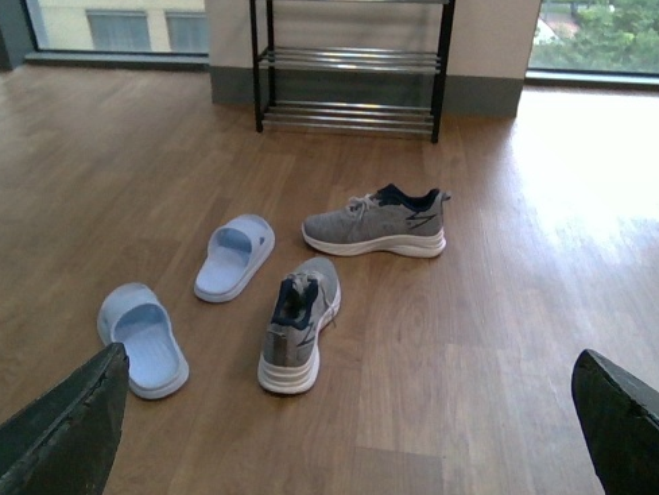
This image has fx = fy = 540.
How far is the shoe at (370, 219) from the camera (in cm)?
97.7
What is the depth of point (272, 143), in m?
1.45
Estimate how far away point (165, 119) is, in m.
1.59
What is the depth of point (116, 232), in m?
1.07
